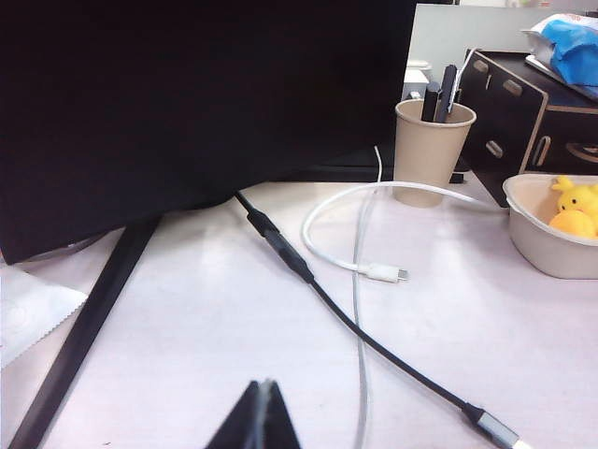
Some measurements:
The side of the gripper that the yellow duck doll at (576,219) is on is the right.
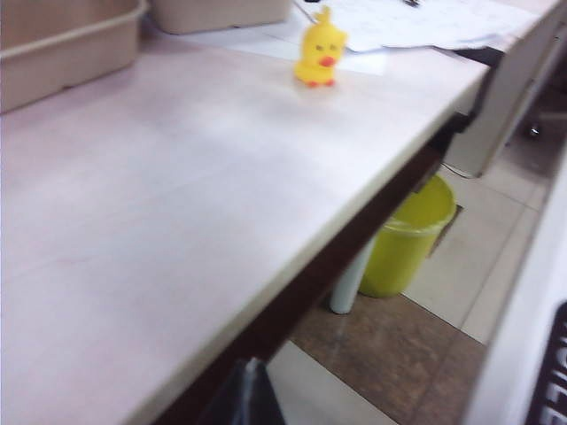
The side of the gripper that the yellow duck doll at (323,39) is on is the right.
